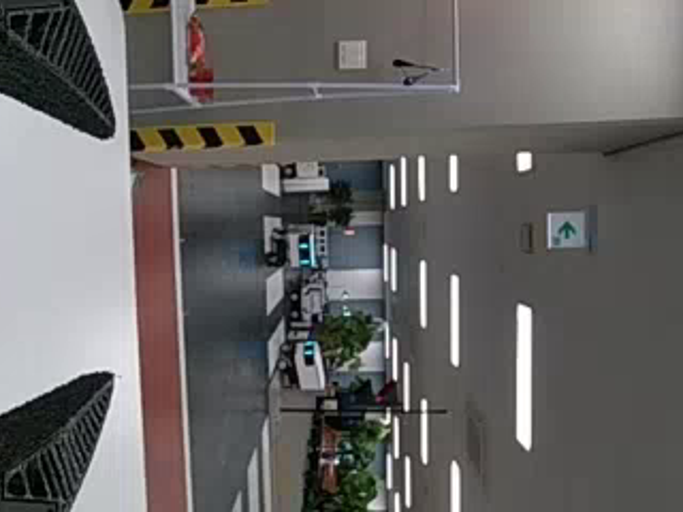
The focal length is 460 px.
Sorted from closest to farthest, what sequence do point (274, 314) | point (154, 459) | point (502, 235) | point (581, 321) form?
point (154, 459), point (581, 321), point (502, 235), point (274, 314)

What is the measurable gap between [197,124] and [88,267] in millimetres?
1759

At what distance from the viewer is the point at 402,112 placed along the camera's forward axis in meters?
2.08

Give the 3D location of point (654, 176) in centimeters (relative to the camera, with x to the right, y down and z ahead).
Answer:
(159.6, -41.2, 250.9)

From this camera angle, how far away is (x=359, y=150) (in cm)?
252.9

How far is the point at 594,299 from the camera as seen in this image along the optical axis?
3113 mm

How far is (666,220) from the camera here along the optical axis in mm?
2430

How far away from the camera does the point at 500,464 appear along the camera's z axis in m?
4.94

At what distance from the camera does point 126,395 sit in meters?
0.56

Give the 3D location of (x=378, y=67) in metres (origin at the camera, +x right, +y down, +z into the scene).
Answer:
(0.162, -0.844, 2.077)

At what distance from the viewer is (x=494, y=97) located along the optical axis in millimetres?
2077

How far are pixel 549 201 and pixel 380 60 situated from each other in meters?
2.20

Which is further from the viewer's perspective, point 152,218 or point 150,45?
point 152,218

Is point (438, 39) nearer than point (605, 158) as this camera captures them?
Yes

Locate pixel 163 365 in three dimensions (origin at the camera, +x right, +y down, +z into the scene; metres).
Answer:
(-1.103, 0.680, 2.765)

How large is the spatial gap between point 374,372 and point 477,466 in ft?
10.34

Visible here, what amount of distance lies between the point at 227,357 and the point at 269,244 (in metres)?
3.06

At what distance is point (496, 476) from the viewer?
5041 mm

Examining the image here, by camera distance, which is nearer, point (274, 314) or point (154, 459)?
point (154, 459)

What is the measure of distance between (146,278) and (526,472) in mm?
3727

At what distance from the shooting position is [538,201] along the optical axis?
3.87 meters

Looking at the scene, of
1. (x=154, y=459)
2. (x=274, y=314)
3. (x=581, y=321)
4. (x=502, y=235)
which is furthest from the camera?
(x=274, y=314)

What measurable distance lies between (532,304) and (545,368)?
53.6 centimetres
